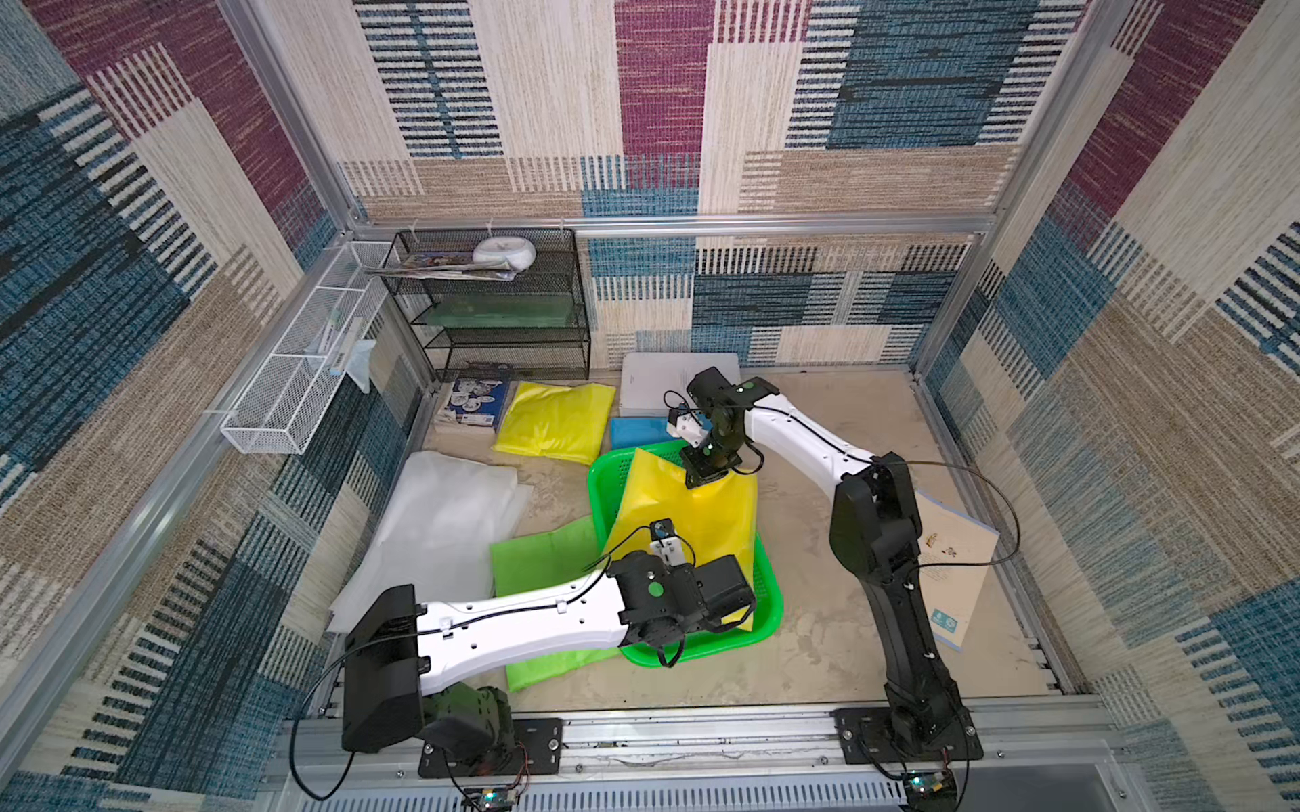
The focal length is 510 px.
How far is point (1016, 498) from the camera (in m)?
0.96
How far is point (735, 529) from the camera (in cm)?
85.1
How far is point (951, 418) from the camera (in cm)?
115.6
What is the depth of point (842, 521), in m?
0.58
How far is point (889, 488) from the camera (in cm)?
61.1
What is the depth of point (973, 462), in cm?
107.8
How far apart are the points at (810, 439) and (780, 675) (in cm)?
41.8
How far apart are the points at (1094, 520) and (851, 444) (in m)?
0.47
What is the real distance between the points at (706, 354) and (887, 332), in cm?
42.2
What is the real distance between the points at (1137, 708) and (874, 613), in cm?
44.4
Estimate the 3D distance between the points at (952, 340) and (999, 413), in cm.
21.8
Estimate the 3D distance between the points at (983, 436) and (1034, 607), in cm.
33.0
